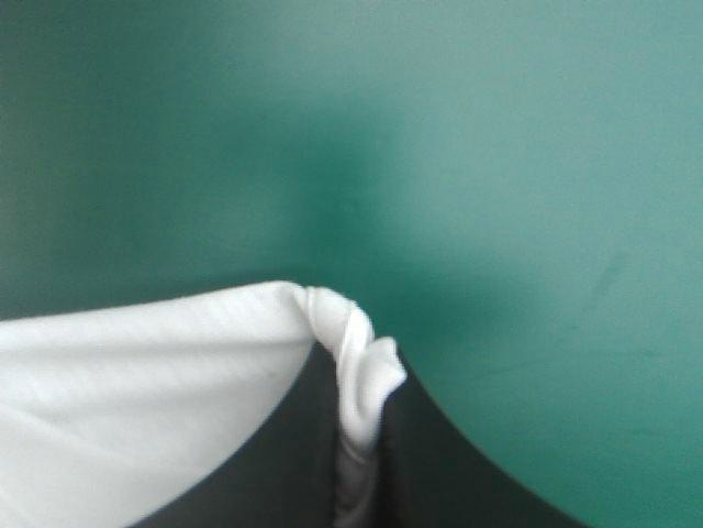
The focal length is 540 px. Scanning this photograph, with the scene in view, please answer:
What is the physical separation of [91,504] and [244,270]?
0.08m

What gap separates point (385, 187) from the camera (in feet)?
0.42

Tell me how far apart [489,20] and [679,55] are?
0.148ft

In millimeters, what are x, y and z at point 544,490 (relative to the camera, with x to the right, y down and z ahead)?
(51, 66, 145)

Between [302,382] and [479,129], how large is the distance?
0.226 feet

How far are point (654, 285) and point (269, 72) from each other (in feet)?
0.35

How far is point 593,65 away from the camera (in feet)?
0.40

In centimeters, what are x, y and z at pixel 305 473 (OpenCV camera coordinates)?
(-0.6, 3.1, 7.2)

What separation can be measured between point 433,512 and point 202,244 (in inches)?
3.37

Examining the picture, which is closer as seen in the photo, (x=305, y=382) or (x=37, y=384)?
(x=305, y=382)

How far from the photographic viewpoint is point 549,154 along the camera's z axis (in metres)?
0.13

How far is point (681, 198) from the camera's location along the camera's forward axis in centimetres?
13.0

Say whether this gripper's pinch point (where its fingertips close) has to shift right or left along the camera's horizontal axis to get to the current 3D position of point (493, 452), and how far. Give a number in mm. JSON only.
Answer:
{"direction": "right", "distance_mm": 36}

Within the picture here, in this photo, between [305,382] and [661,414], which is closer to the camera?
[305,382]

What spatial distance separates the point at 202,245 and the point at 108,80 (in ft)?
0.14

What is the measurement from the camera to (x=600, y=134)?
12.6 centimetres

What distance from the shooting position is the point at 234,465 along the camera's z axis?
73 millimetres

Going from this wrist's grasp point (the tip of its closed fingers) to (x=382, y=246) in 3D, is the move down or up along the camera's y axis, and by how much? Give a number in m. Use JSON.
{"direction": "up", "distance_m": 0.030}

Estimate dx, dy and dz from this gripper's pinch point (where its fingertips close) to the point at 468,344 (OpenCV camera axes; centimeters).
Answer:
(2.8, -0.6, 1.4)

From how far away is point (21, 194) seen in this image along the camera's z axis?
12.6 centimetres

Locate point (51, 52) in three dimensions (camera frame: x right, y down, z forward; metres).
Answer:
(-0.066, -0.041, 0.121)

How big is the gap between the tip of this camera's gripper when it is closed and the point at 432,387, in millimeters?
25

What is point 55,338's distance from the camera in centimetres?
13.3

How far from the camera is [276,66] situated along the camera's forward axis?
0.396 ft
